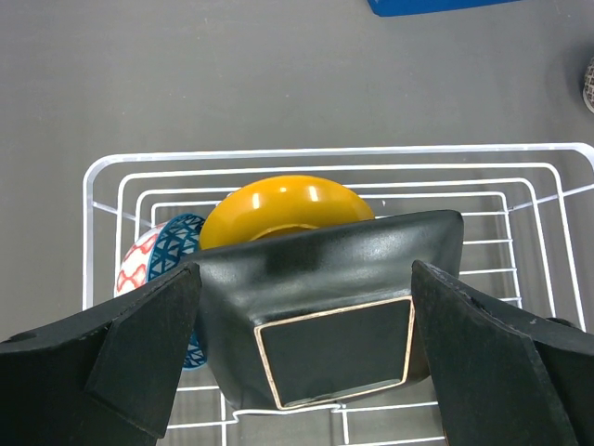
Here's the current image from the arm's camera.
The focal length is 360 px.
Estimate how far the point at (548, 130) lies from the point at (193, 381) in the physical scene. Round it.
About 19 in.

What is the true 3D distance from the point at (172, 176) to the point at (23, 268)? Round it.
About 7 in.

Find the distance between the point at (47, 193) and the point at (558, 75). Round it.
About 23 in.

